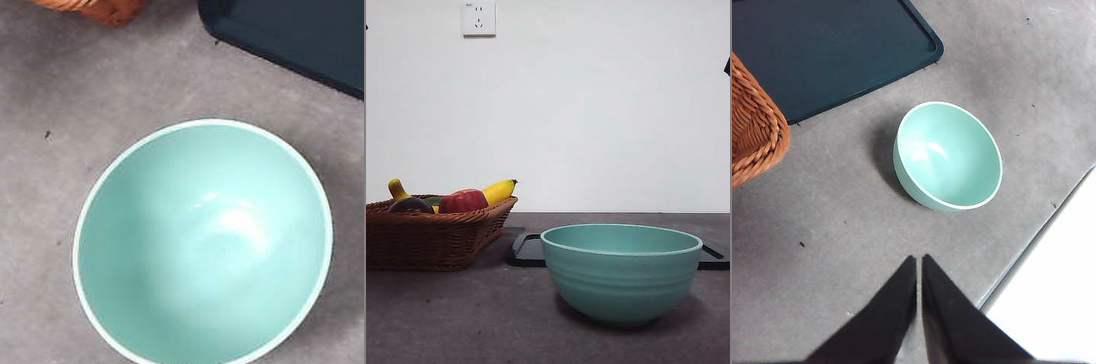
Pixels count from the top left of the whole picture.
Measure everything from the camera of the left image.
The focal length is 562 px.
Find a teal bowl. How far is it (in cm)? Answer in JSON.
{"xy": [204, 246], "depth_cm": 30.2}
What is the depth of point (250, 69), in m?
0.33
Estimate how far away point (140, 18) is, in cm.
36.9
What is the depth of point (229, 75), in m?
0.34
